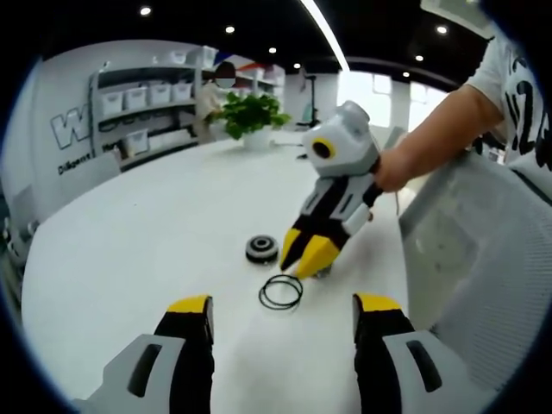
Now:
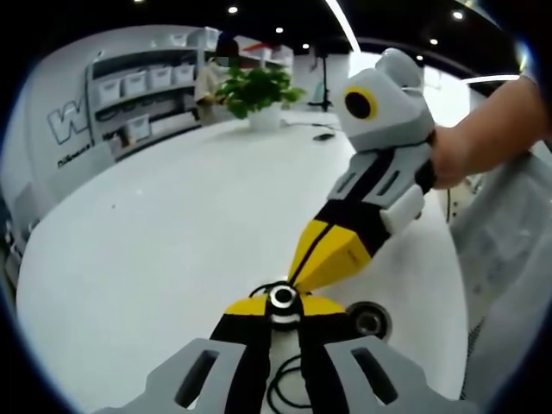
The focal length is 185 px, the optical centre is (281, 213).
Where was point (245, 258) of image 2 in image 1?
[245, 231]
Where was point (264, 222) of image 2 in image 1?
[257, 213]
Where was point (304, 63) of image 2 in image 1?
[294, 84]
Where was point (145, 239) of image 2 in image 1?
[171, 224]
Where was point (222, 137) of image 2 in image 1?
[220, 155]
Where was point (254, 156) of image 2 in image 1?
[248, 171]
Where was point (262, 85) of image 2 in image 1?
[255, 111]
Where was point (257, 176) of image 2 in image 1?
[251, 185]
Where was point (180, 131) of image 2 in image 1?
[178, 147]
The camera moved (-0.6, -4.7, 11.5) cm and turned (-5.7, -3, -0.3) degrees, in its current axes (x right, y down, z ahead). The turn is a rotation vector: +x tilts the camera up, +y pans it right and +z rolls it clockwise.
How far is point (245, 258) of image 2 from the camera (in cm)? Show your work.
In image 1: (245, 231)
Lens distortion: small
With the camera's turn undone = (245, 231) rotated by (5.7, 3, 0.3) degrees = (255, 212)
Parallax in y = 212 − 258 = -46 px
Pixels from centre = 212 − 213 = -1 px
Depth = (focal length × move down − pixels from centre × move ahead) / parallax = (185 × (-4.7) − (-1) × 11.5) / (-46) = (-869.5 − (-11.5)) / (-46) = -858 / (-46) = 18.7 cm
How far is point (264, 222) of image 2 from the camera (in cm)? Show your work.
In image 1: (257, 213)
Lens distortion: small
With the camera's turn undone = (257, 213) rotated by (5.7, 3, 0.3) degrees = (267, 194)
Parallax in y = 194 − 222 = -28 px
Pixels from centre = 194 − 213 = -19 px
Depth = (focal length × move down − pixels from centre × move ahead) / parallax = (185 × (-4.7) − (-19) × 11.5) / (-28) = (-869.5 − (-218.5)) / (-28) = -651 / (-28) = 23.2 cm
